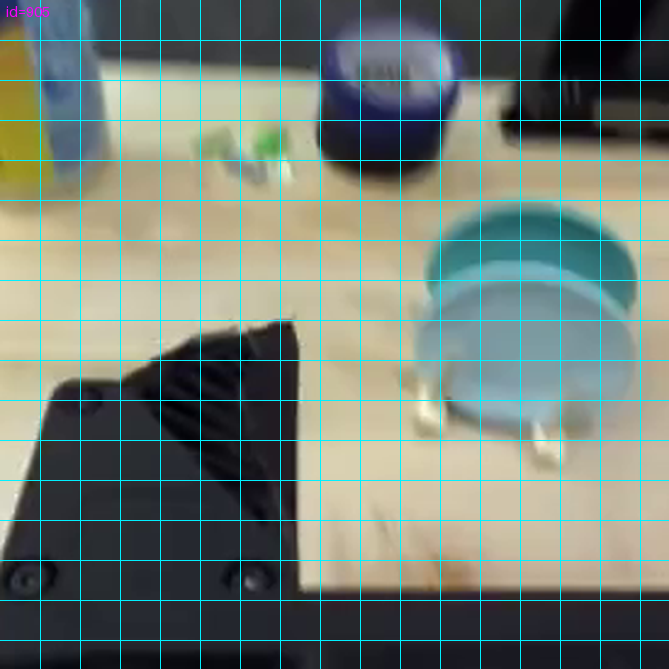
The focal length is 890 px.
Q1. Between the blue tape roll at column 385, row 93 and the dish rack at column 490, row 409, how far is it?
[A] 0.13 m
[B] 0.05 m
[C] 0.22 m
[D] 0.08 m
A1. [C] 0.22 m

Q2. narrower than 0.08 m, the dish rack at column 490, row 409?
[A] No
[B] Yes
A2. [A] No

